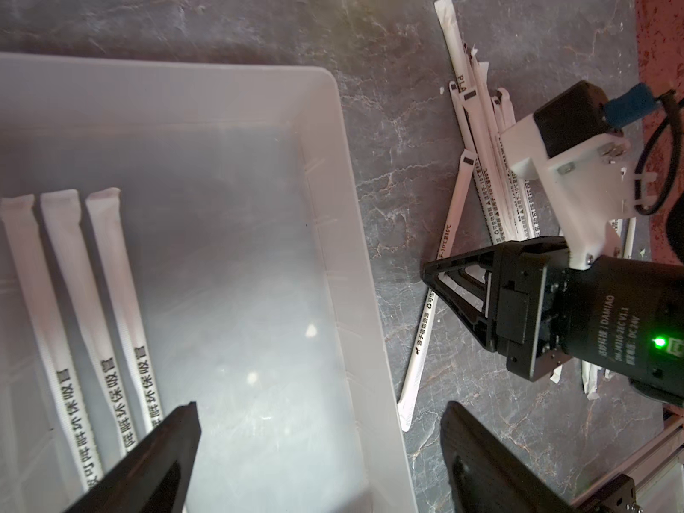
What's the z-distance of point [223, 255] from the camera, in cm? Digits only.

17.5

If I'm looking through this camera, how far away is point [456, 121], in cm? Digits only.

29.6

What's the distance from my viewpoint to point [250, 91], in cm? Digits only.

15.4

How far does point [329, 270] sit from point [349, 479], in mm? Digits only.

145

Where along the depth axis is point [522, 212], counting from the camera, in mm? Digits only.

337

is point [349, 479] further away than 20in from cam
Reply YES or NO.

NO

